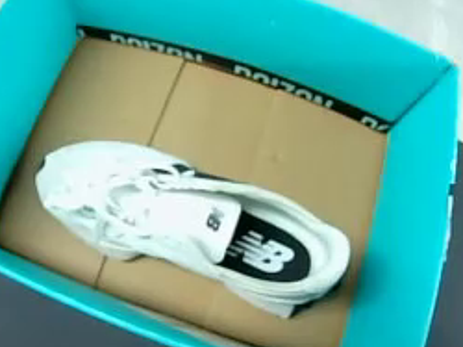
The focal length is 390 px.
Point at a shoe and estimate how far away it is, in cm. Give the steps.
Pixel: (189, 219)
Edge pixels: (176, 266), (207, 177)
Span in pixels = sqrt((207 - 176)^2 + (266 - 177)^2) = 94 px
Actual span: about 7.3 cm
Depth = focal length * actual span / span in pixels = 390 * 7.3 / 94 = 30.3 cm
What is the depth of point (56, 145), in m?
0.41
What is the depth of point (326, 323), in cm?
37.3
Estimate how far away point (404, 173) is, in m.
0.34
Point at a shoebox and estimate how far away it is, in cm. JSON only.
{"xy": [402, 286], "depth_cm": 28.2}
